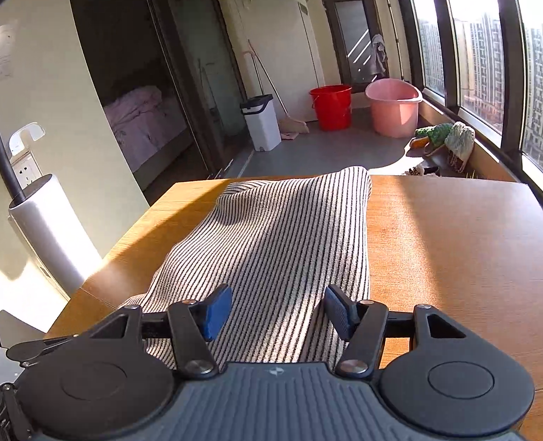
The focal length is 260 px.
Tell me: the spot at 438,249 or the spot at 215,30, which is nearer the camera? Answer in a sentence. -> That's the spot at 438,249.
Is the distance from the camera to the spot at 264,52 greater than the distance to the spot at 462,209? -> yes
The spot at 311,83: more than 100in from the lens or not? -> no
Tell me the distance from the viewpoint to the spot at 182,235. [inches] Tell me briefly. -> Somewhere near 13.4in.
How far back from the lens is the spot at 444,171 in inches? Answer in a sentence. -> The depth is 46.8in.
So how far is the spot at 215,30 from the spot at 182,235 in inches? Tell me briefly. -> Roughly 88.2in.
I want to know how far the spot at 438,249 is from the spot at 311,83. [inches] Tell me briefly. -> Somewhere around 88.0in.
